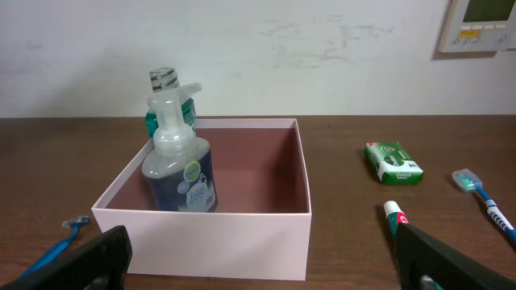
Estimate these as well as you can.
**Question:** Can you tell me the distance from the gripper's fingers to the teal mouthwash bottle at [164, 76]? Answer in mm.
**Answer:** 258

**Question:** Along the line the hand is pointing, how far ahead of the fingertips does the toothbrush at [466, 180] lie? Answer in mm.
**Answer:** 246

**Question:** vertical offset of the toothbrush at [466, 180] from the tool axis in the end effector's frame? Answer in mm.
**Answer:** down 129

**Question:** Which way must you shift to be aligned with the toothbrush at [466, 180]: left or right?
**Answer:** right

